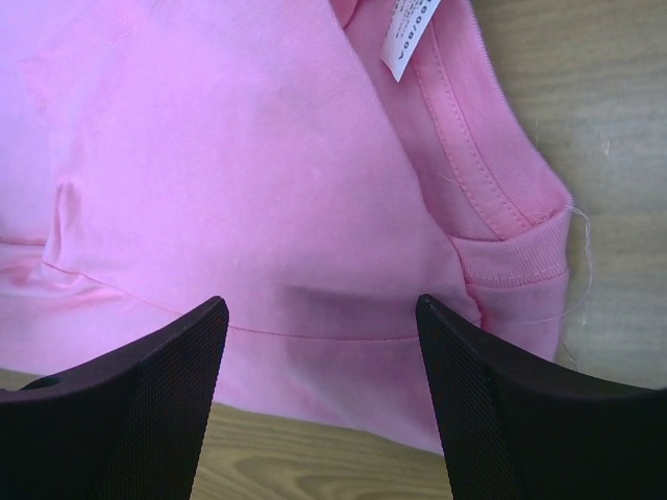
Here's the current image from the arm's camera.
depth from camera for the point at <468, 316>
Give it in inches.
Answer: 5.6 in
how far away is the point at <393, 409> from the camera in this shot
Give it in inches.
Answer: 6.3 in
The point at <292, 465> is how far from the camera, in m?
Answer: 0.189 m
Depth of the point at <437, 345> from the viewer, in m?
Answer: 0.124 m
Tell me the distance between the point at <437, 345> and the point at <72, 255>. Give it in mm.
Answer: 188 mm
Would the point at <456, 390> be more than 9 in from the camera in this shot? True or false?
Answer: False
